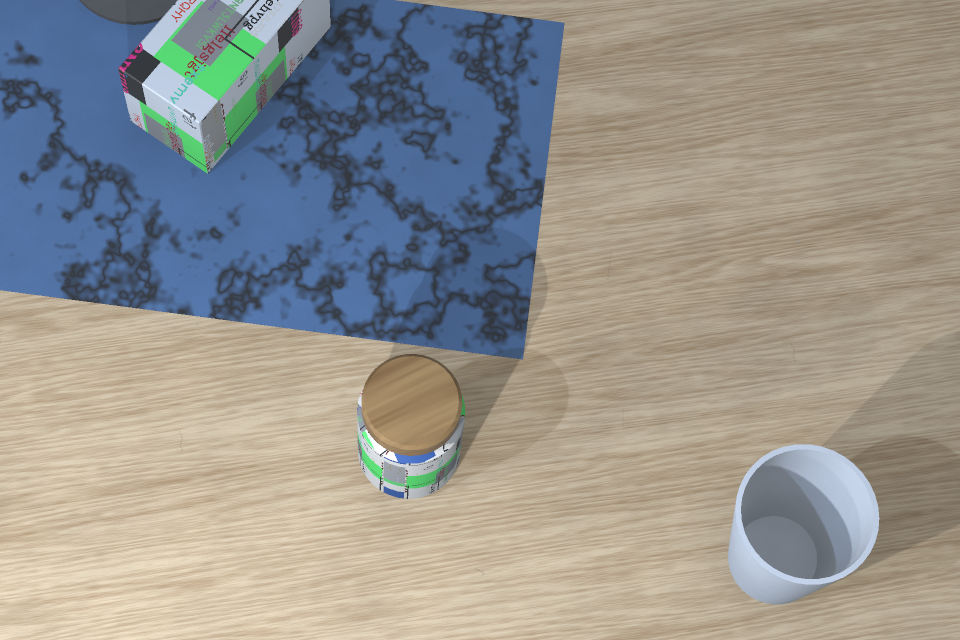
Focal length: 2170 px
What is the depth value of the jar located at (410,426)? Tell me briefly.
1.18 meters.

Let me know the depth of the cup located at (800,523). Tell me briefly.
Around 1.27 meters.

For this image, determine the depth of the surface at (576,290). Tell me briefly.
About 1.32 meters from the camera.

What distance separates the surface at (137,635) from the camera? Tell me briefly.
The camera is 1.23 meters from the surface at (137,635).

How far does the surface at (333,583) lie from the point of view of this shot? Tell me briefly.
The camera is 1.25 meters from the surface at (333,583).

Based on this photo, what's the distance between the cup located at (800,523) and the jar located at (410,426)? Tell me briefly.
About 0.25 meters.

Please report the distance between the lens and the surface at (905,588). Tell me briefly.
Somewhere near 1.26 meters.

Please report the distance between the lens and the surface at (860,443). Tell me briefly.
Around 1.29 meters.

